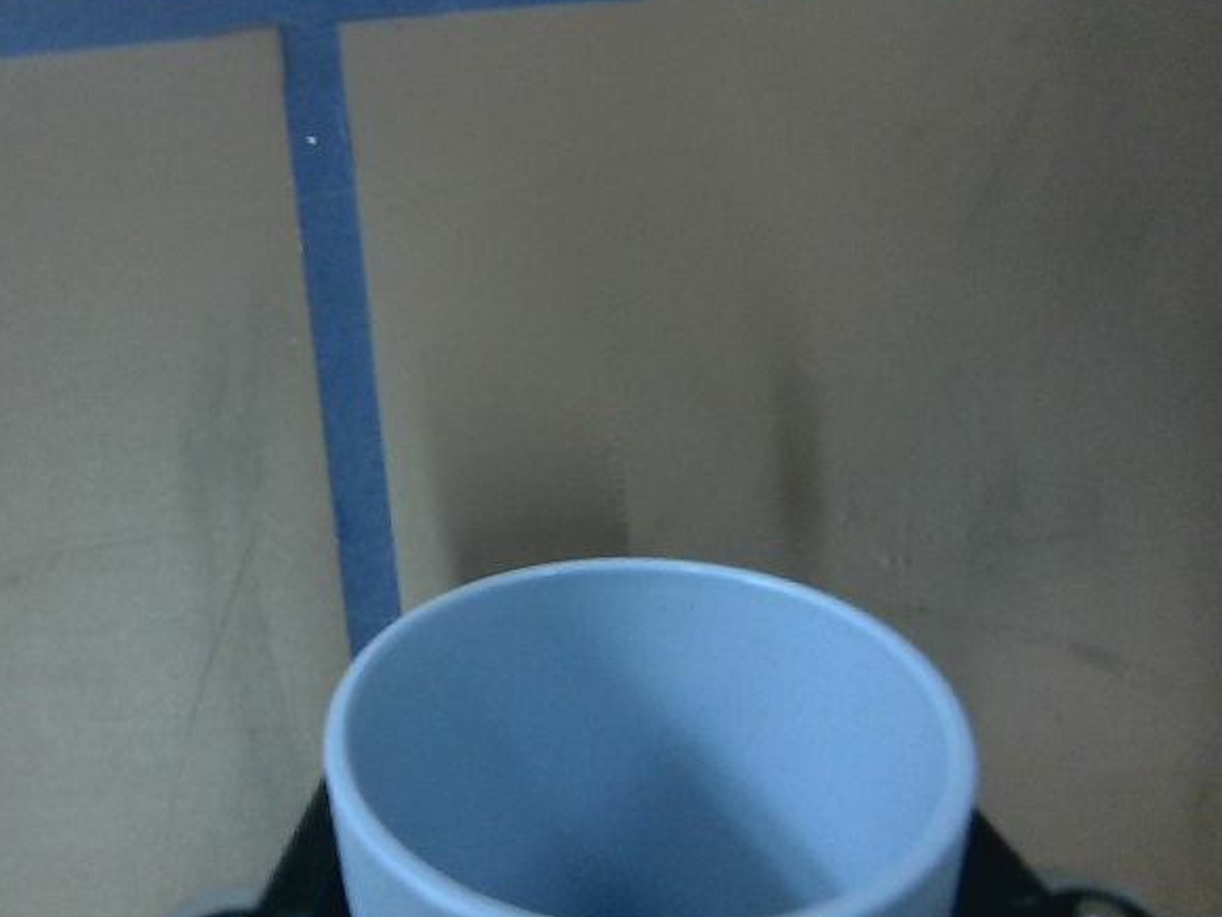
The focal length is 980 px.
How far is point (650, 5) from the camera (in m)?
0.157
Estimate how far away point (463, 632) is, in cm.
15.3
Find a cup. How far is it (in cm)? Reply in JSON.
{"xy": [621, 751], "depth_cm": 16.1}
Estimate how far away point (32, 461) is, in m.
0.168
